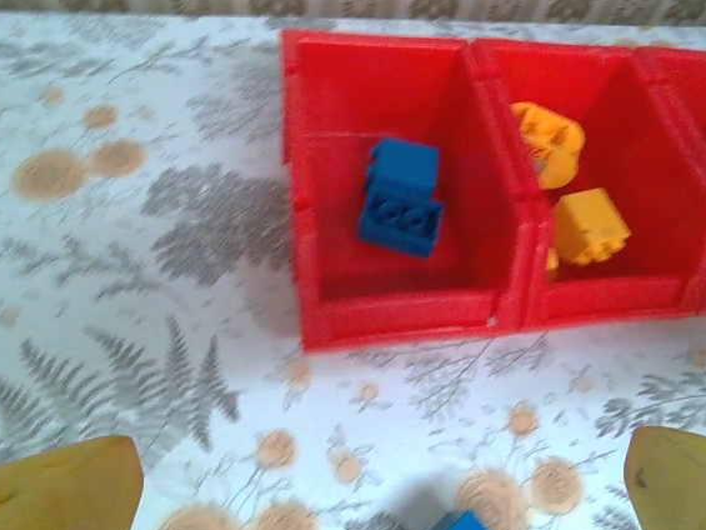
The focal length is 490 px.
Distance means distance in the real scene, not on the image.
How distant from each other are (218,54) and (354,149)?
136 mm

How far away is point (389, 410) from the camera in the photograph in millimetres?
268

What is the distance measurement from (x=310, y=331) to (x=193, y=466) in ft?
0.294

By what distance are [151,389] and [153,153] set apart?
0.160 meters

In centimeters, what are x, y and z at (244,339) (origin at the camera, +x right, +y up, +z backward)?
(-6.1, -4.2, -27.7)

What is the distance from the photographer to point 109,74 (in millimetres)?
359

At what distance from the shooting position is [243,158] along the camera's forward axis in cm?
33.8

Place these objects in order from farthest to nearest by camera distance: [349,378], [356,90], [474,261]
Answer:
[356,90], [474,261], [349,378]

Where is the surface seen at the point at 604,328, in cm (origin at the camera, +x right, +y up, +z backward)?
(16.5, -4.1, -31.0)

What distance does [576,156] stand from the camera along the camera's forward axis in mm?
340

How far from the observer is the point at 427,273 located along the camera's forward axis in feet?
1.012

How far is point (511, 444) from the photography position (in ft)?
0.874

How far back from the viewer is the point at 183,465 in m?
0.242

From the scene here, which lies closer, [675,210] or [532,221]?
[532,221]

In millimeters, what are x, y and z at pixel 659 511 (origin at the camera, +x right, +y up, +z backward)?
(53, -43, -81)

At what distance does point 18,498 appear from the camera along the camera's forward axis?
70mm

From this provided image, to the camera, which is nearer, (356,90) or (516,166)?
(516,166)

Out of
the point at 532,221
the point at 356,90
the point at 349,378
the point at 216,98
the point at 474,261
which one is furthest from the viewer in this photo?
the point at 216,98

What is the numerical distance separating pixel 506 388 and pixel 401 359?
0.065 m

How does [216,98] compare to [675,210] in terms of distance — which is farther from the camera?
[216,98]

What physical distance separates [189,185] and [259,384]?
140 mm

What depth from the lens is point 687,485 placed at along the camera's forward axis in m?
0.073

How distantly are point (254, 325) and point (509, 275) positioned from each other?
5.71 inches
